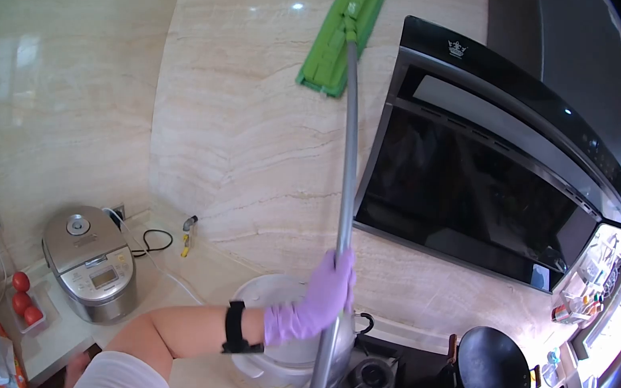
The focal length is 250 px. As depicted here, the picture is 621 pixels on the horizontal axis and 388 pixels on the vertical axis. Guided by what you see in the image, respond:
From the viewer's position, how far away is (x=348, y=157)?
401 mm

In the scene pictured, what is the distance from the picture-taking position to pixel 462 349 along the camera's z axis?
0.568 metres

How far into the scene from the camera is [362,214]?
1.295m

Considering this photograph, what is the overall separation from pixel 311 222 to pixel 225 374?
514mm

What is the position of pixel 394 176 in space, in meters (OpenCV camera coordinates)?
(0.433, -0.088, 1.209)

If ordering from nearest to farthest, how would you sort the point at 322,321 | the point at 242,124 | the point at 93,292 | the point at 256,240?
the point at 322,321
the point at 93,292
the point at 242,124
the point at 256,240

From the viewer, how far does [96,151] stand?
0.615m

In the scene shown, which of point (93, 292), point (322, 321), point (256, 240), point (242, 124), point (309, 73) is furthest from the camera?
point (256, 240)

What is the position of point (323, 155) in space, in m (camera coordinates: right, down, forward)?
(0.038, -0.112, 0.704)

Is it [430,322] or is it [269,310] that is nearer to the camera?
[269,310]

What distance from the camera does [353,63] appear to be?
1.537 ft

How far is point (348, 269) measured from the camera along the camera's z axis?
0.326 metres

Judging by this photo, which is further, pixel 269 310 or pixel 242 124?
pixel 242 124

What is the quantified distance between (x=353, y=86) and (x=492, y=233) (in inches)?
55.00

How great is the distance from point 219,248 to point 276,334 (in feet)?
2.336

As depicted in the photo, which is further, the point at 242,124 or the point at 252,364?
the point at 242,124

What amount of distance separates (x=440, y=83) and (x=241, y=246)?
0.817 metres

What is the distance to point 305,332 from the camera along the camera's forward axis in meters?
0.279

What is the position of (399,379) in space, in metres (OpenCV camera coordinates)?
(0.306, 0.593, 0.588)

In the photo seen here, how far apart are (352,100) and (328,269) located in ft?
1.001

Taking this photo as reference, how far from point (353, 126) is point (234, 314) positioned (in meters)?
0.356

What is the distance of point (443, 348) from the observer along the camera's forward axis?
2.288 feet

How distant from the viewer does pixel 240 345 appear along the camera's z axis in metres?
0.279
